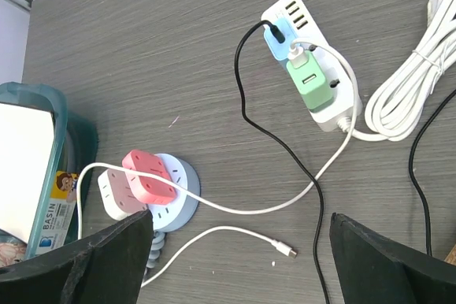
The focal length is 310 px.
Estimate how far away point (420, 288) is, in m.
0.07
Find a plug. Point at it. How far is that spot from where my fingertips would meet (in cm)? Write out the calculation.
Where the fingertips would meet: at (238, 222), depth ~ 14.9 cm
Plug: at (303, 68), depth ~ 27.3 cm
Forward = object depth - fingertip depth = 27.3 - 14.9 = 12.4 cm
Right of the fingertips ~ 5.5 cm
Down from the fingertips ~ -12.1 cm
Straight-line distance = sqrt(forward**2 + right**2 + down**2) = sqrt(12.4**2 + 5.5**2 + (-12.1)**2) = 18.2 cm
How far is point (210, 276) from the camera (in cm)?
37.8
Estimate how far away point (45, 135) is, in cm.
43.8
